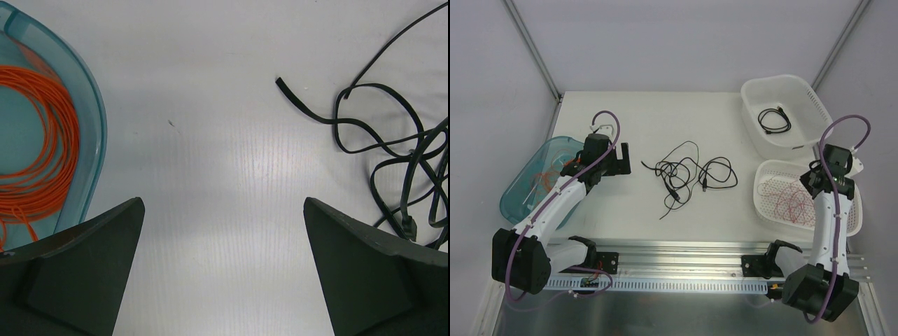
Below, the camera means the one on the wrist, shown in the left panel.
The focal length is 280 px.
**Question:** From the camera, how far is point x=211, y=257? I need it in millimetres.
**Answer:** 274

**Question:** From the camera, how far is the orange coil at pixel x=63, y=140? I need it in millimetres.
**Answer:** 241

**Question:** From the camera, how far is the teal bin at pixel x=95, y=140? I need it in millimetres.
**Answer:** 171

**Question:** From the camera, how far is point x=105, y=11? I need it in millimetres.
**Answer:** 240

